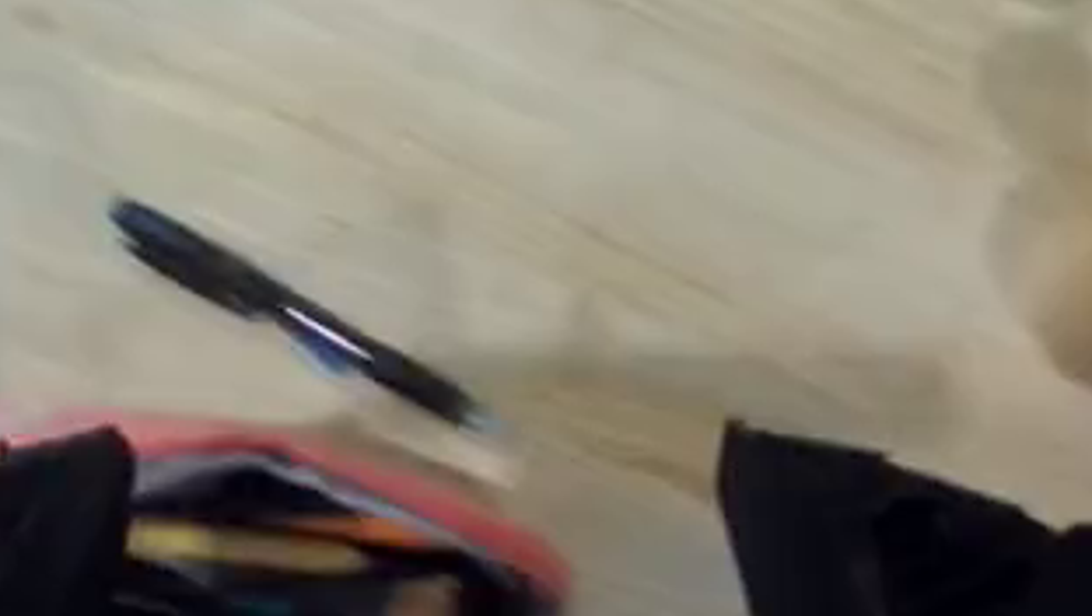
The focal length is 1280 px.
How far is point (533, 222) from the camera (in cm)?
41.2
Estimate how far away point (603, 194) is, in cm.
41.3
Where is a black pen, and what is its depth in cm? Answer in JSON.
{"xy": [180, 253], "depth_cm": 40.5}
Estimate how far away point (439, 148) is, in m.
0.414
